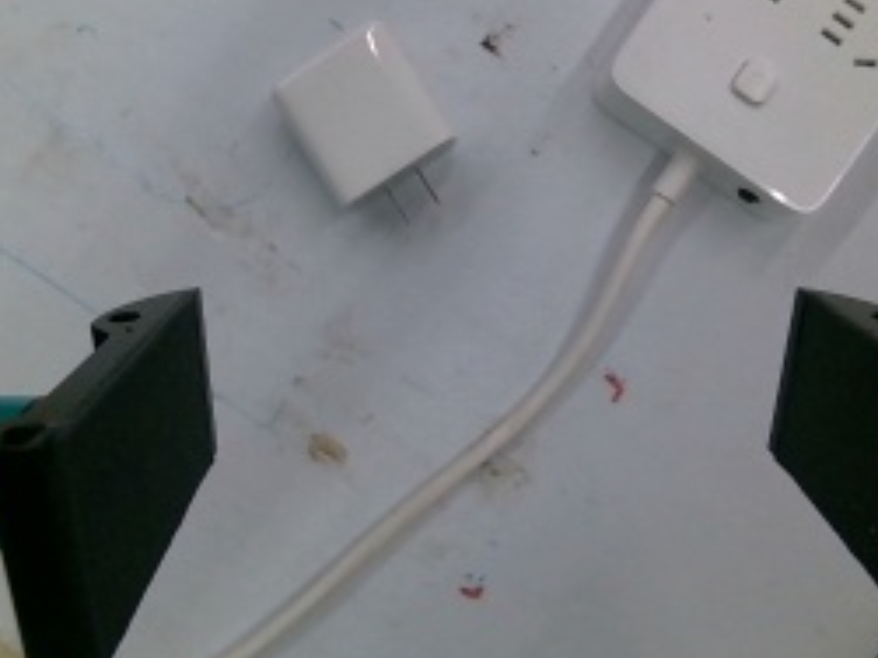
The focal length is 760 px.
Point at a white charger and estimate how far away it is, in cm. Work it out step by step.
Pixel: (362, 117)
Edge pixels: (325, 54), (398, 174)
Size in the image = sqrt((398 - 325)**2 + (174 - 54)**2) = 140 px
True size ~ 4.8 cm
Distance = focal length * true size / size in the image = 760 * 4.8 / 140 = 26.1 cm
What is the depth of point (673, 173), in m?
0.266
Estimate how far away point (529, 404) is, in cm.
28.8
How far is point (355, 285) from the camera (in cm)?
28.8
